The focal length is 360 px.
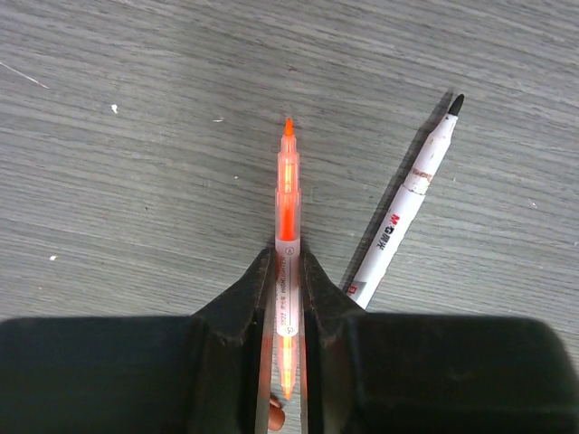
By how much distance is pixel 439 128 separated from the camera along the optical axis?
122mm

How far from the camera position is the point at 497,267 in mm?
153

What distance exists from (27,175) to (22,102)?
0.028 meters

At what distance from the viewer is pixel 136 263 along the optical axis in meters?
0.152

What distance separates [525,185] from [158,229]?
0.484 feet

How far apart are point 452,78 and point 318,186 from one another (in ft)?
0.197

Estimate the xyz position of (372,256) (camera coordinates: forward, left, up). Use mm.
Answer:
(142, -33, -15)

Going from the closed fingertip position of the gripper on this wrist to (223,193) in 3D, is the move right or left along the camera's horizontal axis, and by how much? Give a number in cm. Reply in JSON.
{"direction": "left", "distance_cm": 2.4}

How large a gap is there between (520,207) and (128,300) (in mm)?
173

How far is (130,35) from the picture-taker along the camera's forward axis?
4.57 inches

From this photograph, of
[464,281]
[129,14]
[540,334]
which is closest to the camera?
[540,334]

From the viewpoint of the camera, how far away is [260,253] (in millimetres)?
140

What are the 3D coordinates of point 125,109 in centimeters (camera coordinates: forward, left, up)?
(12.6, 5.9, 3.9)

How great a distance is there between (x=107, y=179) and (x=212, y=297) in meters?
0.066

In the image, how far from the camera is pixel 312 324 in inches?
2.97

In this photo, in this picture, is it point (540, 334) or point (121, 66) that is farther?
point (121, 66)

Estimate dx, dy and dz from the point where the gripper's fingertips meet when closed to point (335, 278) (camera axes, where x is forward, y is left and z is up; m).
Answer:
(0.006, -0.022, -0.009)

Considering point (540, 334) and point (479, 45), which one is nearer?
point (540, 334)

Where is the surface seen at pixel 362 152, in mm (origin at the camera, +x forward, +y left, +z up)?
(132, -27, 25)

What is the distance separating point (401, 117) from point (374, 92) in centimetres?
1.4

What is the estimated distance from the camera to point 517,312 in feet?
0.536

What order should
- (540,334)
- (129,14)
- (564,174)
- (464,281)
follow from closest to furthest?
(540,334) → (129,14) → (564,174) → (464,281)

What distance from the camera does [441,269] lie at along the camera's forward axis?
0.505ft

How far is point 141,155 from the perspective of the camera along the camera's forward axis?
0.435ft

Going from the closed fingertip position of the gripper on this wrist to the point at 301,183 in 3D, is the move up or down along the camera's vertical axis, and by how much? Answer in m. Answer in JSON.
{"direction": "up", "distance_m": 0.030}

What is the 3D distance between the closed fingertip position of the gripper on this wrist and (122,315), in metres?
0.085

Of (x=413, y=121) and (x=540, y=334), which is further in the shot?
(x=413, y=121)
